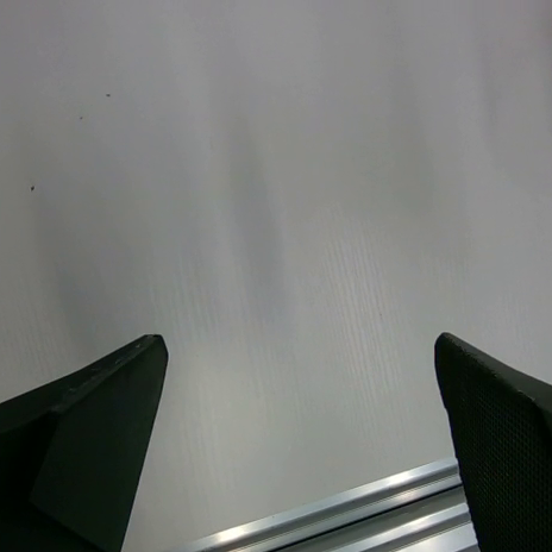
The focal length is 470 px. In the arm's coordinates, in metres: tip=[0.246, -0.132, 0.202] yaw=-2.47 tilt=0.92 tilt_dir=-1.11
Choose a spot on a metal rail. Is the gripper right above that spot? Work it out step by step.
Metal rail: pixel (382, 522)
Where the gripper would land: (226, 319)
Gap right in the image ≈ 0.123 m
Gap up in the image ≈ -0.162 m
Image right, in the arm's axes = (cos(yaw), sin(yaw)) = (cos(-2.47), sin(-2.47)) = (-0.783, -0.622)
Image up, in the arm's axes = (-sin(yaw), cos(yaw)) = (0.622, -0.783)
Move = gap right × image right + gap up × image up = 0.123 × (-0.783, -0.622) + (-0.162) × (0.622, -0.783) = (-0.197, 0.050) m
Goal = tip + move = (0.246, -0.132) + (-0.197, 0.050) = (0.049, -0.082) m
Length of the move = √((-0.197)² + 0.050²) = 0.203 m
Lined up (within 0.02 m)? 0.203 ≥ 0.02, so no
